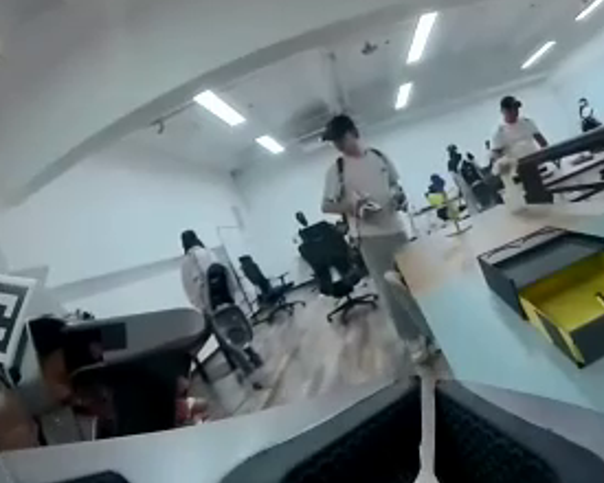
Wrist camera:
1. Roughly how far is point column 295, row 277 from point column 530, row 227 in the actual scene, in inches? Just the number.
194.1
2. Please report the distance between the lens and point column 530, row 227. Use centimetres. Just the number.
100.5
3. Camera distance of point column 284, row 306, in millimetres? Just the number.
5521
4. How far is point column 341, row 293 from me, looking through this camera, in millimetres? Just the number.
3631
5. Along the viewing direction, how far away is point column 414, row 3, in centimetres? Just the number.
163.8
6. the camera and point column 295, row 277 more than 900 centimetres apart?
No
